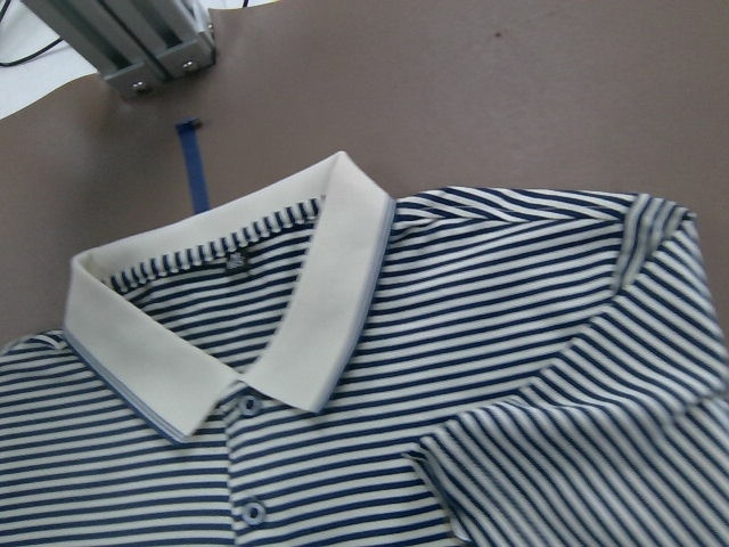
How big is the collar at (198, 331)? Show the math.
Actual span ≈ 16.3 cm
Endpoints: (96, 372), (381, 261)
Apparent span = √((381 - 96)² + (372 - 261)²) = 306 px
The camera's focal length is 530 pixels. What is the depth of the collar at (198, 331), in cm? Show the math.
Distance from the camera = focal length · actual span / apparent span = 530 · 16.3 / 306 = 28.2 cm
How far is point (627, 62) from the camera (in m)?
0.273
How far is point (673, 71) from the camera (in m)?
0.266
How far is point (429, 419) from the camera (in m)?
0.244
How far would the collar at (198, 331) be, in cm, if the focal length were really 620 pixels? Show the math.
Distance from the camera = focal length · actual span / apparent span = 620 · 16.3 / 306 = 33.0 cm
